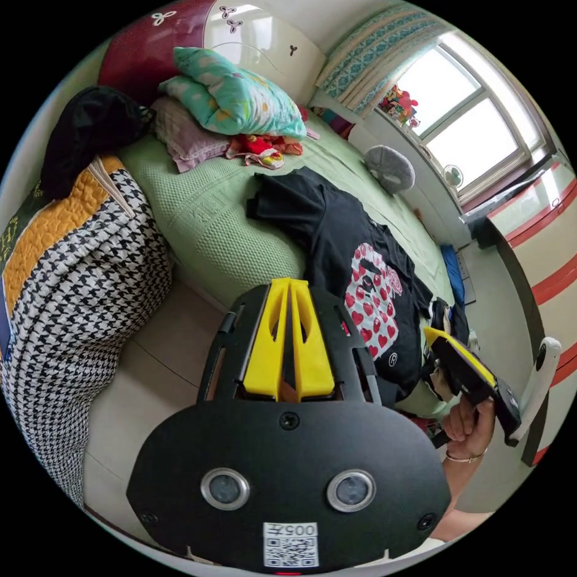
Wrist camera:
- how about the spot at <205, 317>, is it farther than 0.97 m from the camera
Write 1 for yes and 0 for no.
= 0
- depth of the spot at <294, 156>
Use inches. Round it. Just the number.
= 23
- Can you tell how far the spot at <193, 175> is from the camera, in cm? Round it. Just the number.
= 32
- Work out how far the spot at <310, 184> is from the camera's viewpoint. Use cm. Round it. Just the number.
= 47
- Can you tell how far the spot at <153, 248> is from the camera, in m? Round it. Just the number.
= 0.34
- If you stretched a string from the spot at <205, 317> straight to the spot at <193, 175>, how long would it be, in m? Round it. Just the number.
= 0.56
